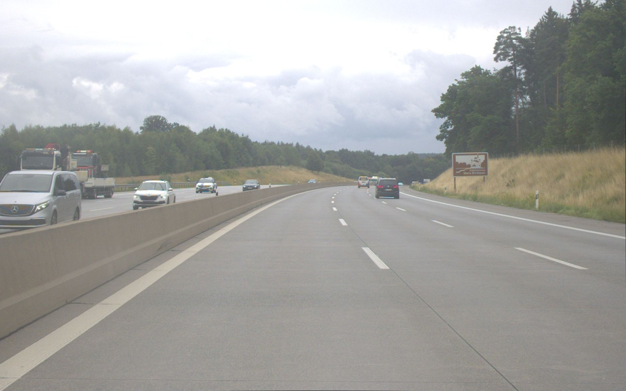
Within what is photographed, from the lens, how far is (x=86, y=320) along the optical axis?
11.8m

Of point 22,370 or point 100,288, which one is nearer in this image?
point 22,370

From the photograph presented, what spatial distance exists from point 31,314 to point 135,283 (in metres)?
4.97

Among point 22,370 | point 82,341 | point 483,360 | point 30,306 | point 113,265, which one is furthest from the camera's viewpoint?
point 113,265

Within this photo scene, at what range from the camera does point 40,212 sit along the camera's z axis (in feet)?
111

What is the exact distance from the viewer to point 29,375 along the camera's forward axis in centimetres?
856

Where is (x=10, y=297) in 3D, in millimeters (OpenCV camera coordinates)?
(-2864, 1008, 10662)

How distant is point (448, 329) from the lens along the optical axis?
11383 millimetres

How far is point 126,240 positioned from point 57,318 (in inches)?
225

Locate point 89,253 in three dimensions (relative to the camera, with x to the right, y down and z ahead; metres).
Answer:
(-2.91, 0.82, 14.72)

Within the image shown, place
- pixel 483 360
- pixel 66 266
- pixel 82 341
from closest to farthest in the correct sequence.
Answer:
pixel 483 360 < pixel 82 341 < pixel 66 266

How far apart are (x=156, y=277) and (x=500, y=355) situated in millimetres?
8203

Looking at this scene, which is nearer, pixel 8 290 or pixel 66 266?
pixel 8 290

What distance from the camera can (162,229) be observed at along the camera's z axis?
2182 centimetres

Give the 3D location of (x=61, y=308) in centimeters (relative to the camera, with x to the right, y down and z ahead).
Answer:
(-277, 129, 1243)

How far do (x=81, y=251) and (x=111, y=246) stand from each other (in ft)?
6.49

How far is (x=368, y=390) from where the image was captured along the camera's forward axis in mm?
8103

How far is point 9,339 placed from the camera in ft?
33.6

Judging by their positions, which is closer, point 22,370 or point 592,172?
point 22,370

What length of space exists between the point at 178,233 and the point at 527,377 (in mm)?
15816

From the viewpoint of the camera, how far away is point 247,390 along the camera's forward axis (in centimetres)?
807

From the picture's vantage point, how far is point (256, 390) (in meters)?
8.05

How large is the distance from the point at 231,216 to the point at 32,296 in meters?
27.1
